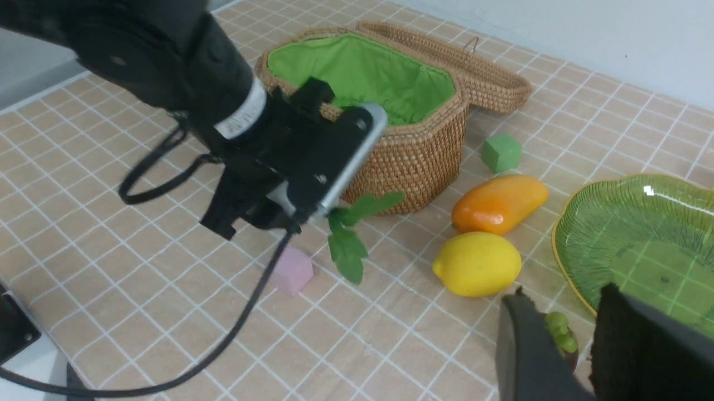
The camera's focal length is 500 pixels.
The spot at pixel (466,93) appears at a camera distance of 576 mm.
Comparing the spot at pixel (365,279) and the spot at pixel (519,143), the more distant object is the spot at pixel (519,143).
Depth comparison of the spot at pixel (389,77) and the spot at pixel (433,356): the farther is the spot at pixel (389,77).
